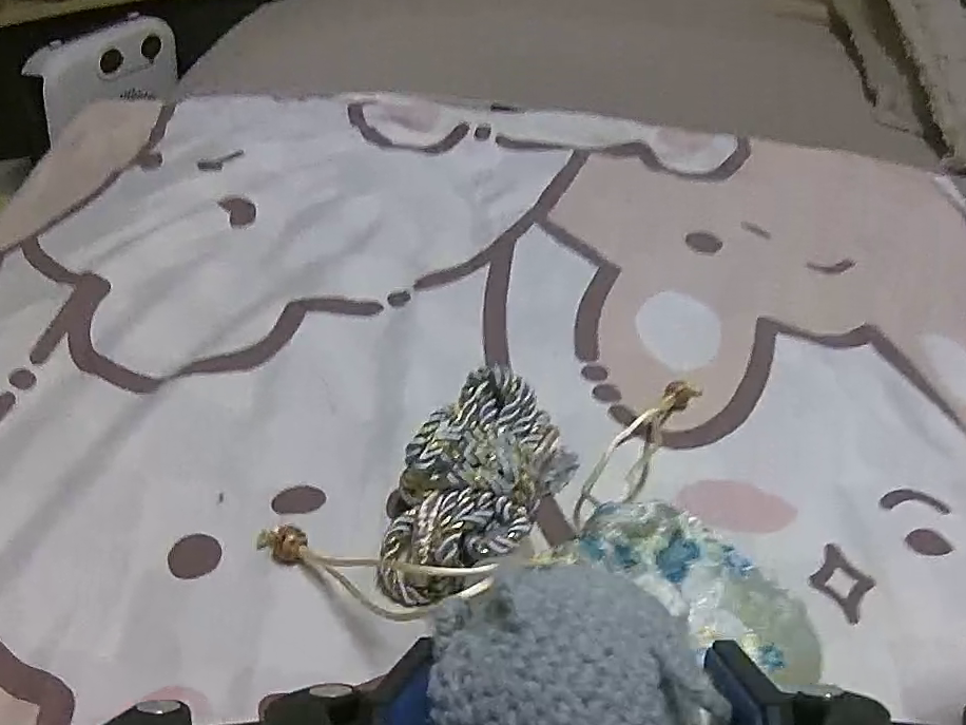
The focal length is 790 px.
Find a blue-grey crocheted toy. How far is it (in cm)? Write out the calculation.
Location: (577, 720)
Edge pixels: (429, 712), (728, 712)
Size in the image = 728 - 429 = 299 px
Physical size ≈ 4.6 cm
Distance = focal length * physical size / size in the image = 790 * 4.6 / 299 = 12.2 cm
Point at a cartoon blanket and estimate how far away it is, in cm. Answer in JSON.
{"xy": [14, 549], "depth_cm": 22.8}
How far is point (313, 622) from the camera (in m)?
0.241
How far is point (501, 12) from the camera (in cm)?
79.3
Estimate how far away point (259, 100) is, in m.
0.509
